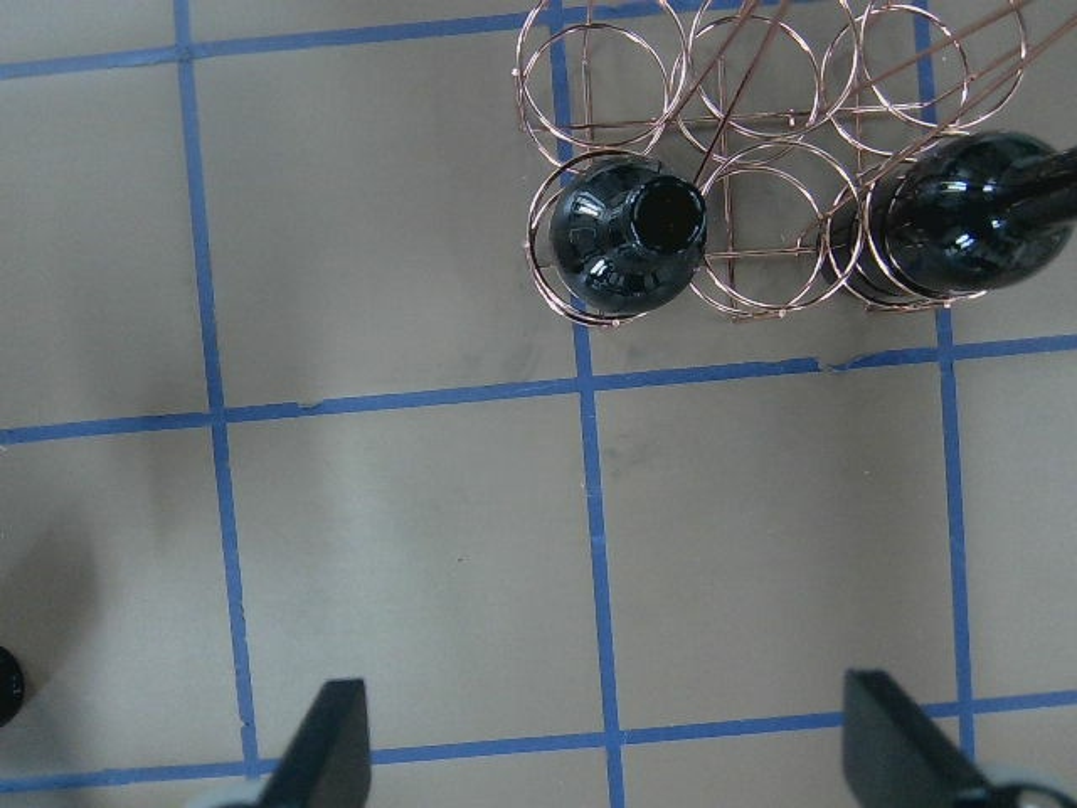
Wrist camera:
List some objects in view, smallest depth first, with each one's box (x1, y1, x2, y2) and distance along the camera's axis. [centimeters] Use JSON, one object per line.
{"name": "dark glass bottle", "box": [550, 155, 707, 315], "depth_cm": 26.4}
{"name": "dark glass bottle", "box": [831, 131, 1077, 303], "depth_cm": 33.4}
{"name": "dark glass bottle", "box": [0, 646, 25, 726], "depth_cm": 51.6}

